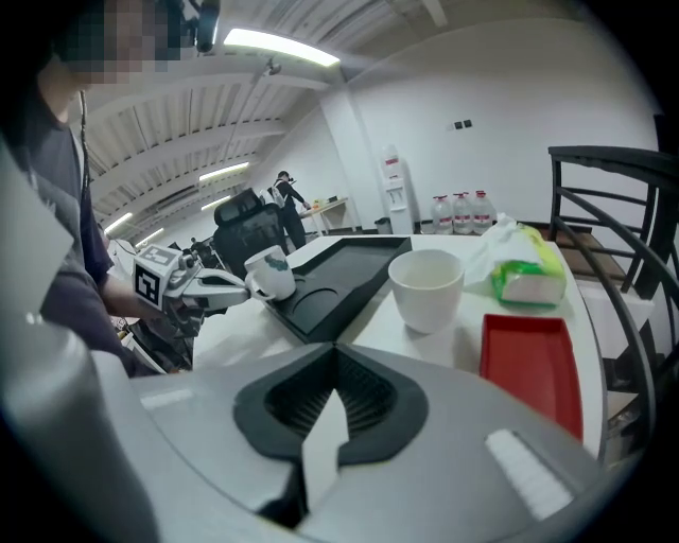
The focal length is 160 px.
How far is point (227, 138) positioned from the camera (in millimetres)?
2188

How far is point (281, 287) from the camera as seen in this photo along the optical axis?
0.291 m

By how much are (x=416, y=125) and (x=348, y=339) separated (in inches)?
106.62

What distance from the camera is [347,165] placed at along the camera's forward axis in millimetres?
2507

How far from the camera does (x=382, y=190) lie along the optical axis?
243.3 centimetres

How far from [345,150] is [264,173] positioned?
3.281m

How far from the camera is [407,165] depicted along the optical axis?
2.035 metres

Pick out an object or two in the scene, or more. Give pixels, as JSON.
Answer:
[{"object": "red tray", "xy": [530, 362]}]

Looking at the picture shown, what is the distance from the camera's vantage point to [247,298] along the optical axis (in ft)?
0.788

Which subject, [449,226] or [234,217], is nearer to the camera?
[234,217]

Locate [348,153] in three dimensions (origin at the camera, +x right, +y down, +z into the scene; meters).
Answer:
(0.205, -1.912, 2.366)

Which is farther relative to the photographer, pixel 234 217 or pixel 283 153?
pixel 283 153

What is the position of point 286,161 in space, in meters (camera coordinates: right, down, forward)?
(-1.260, -2.683, 3.572)

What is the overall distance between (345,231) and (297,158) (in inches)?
82.95

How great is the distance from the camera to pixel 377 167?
7.586 feet

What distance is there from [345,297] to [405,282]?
8.2cm

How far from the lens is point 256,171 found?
181.27 inches

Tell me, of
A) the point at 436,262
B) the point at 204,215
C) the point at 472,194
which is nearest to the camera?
the point at 436,262
